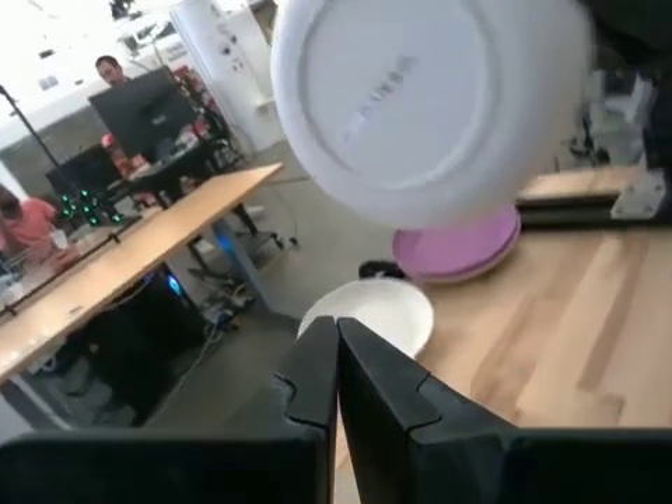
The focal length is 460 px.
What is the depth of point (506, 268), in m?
0.656
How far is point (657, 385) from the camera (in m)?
0.416
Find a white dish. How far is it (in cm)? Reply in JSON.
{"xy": [382, 301], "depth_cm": 69.3}
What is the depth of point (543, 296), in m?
0.577
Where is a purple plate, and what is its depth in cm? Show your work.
Pixel: (436, 252)
Opposite edges: (397, 260), (517, 233)
Apparent span = sqrt((517 - 397)**2 + (260 - 233)**2) = 123 px
Physical span ~ 17.9 cm
Distance = focal length * physical span / apparent span = 460 * 17.9 / 123 = 66.9 cm
